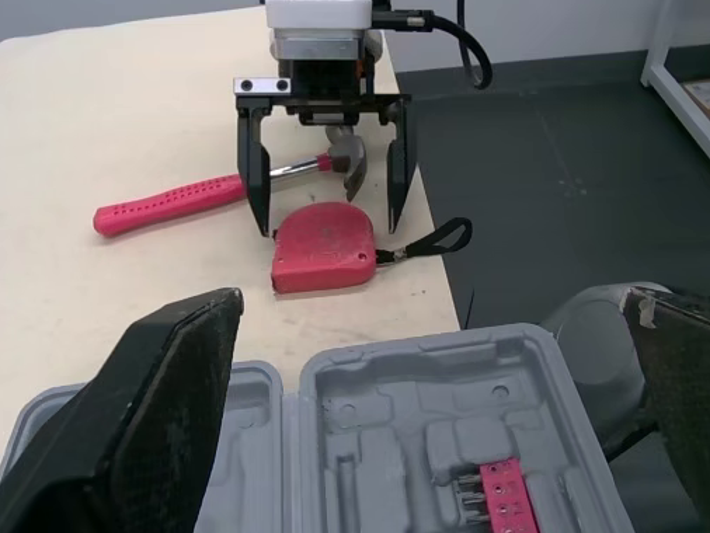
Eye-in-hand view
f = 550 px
Q1. what is distance of point (274, 205) to the camera
1) 60.4 centimetres 2) 36.4 centimetres
A1. 2) 36.4 centimetres

Q2. what's the gap in depth from point (192, 314) to point (257, 180)
1) 37.3 centimetres 2) 22.0 centimetres
A2. 2) 22.0 centimetres

Q3. Estimate the true distance between point (257, 180) and point (20, 422).
1) 10.4 centimetres 2) 15.8 centimetres
A3. 2) 15.8 centimetres

Q4. Would point (103, 312) be more than 17 centimetres from the camera in this shot?
1) Yes 2) No
A4. 1) Yes

Q5. Checking: how far is point (20, 422) from my camera right now?
1) 25.3 centimetres 2) 14.0 centimetres
A5. 1) 25.3 centimetres

